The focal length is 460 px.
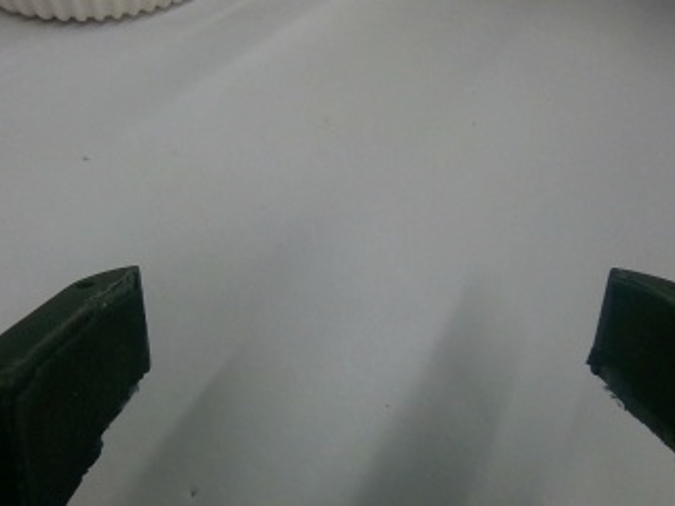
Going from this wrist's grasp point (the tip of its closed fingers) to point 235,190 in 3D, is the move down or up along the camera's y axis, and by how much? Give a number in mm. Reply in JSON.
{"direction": "up", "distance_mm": 29}

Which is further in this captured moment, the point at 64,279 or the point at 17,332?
the point at 64,279

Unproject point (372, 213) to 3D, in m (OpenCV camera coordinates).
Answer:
(0.012, -0.014, 0.161)

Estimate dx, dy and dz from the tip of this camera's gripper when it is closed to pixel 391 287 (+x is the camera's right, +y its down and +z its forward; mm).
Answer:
(9, 3, 31)

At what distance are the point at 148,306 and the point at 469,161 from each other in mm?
130

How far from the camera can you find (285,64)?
204 mm

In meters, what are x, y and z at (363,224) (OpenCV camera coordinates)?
(0.009, -0.010, 0.158)

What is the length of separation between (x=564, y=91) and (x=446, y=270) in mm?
132

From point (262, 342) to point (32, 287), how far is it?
6.7 centimetres

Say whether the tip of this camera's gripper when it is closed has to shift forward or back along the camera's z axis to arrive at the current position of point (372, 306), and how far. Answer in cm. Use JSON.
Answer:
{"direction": "forward", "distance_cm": 2.6}

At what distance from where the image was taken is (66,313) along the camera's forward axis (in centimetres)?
6.8

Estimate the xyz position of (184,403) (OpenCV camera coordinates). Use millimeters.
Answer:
(-39, 39, 116)

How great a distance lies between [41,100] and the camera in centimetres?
17.0

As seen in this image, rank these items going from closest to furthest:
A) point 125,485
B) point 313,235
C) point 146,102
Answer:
1. point 125,485
2. point 313,235
3. point 146,102

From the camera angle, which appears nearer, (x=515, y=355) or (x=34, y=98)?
(x=515, y=355)

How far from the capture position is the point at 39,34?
0.626ft

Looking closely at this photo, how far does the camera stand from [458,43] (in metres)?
0.234

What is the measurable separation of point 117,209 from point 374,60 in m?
0.136

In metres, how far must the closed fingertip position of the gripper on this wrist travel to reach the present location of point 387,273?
0.035

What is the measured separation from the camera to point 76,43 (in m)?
0.192

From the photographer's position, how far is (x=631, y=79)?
0.776 ft

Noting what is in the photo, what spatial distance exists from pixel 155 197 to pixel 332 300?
0.069 metres

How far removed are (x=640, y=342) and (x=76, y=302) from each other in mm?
94

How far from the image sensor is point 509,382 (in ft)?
0.434

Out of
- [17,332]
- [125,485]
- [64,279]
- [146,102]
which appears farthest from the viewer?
[146,102]

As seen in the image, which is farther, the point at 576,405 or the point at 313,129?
the point at 313,129

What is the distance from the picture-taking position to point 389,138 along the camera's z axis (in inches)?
7.28
